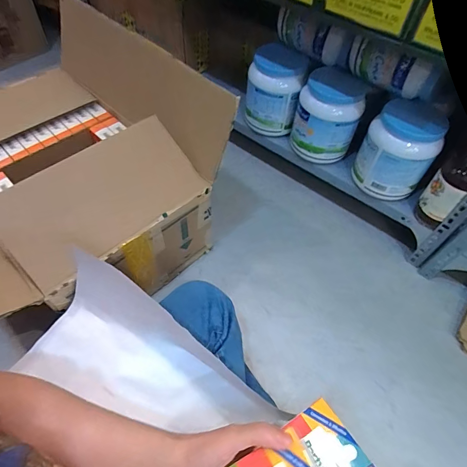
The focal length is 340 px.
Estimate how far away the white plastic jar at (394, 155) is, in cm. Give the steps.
Endpoints: (423, 102), (375, 198)
True span ~ 22.6 cm
Span in the image = sqrt((423 - 375)**2 + (198 - 102)**2) = 107 px
Distance from the camera = focal length * true span / span in the image = 340 * 22.6 / 107 = 71.8 cm
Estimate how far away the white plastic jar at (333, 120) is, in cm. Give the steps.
Endpoints: (344, 72), (306, 160)
True span ~ 21.9 cm
Span in the image = sqrt((344 - 306)**2 + (160 - 72)**2) = 96 px
Distance from the camera = focal length * true span / span in the image = 340 * 21.9 / 96 = 77.6 cm
